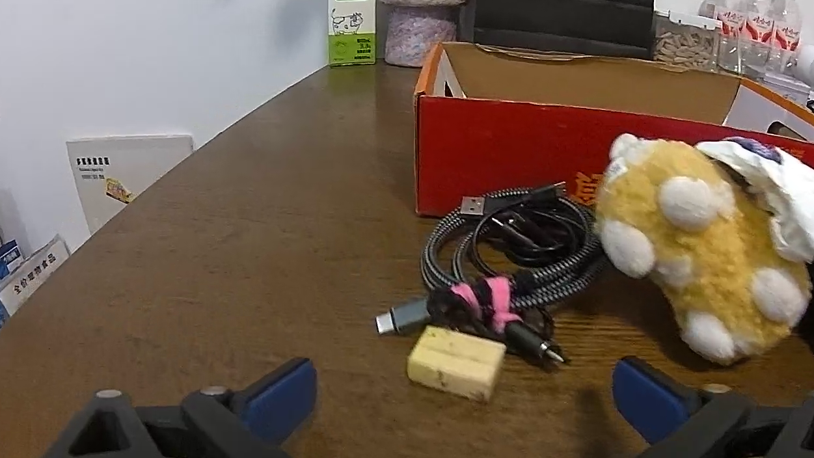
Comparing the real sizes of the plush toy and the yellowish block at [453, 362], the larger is the plush toy.
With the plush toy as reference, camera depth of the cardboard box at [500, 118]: farther.
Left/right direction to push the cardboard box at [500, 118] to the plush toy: right.
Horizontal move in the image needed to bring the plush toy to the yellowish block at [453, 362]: left.
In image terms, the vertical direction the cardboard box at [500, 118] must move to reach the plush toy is down.
